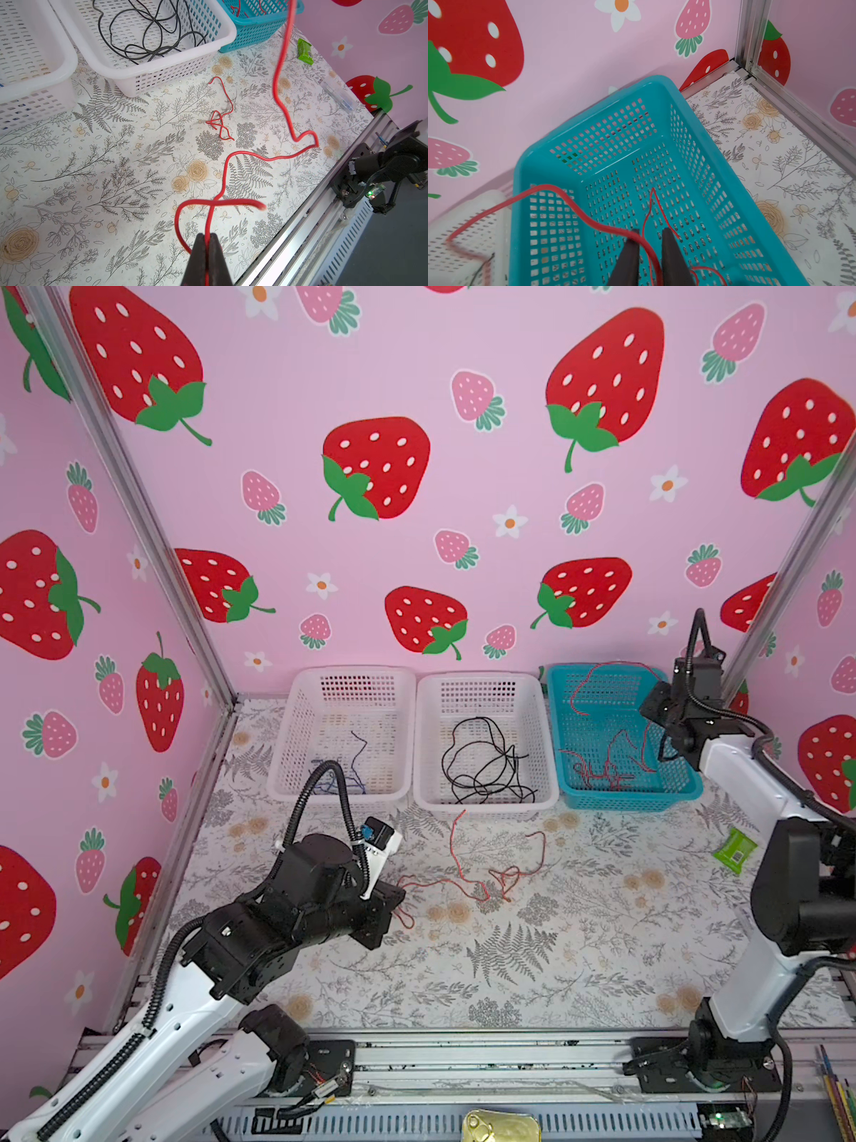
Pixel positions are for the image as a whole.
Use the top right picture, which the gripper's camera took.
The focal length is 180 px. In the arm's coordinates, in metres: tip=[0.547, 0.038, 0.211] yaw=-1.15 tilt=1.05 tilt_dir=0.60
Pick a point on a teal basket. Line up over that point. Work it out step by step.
Teal basket: pixel (702, 152)
Going straight down, the gripper lands at: (692, 251)
Offset right in the image ≈ 0.033 m
Offset up in the image ≈ 0.087 m
Image right, in the arm's axes = (cos(yaw), sin(yaw)) = (cos(-1.15), sin(-1.15)) = (0.408, -0.913)
Image up, in the arm's axes = (-sin(yaw), cos(yaw)) = (0.913, 0.408)
Move = offset right × image right + offset up × image up = 0.033 × (0.408, -0.913) + 0.087 × (0.913, 0.408) = (0.093, 0.005) m
Goal = tip + move = (0.547, 0.038) + (0.093, 0.005) = (0.640, 0.043) m
Distance to move = √(0.093² + 0.005²) = 0.093 m
Lined up already (within 0.02 m)? 0.093 ≥ 0.02, so no
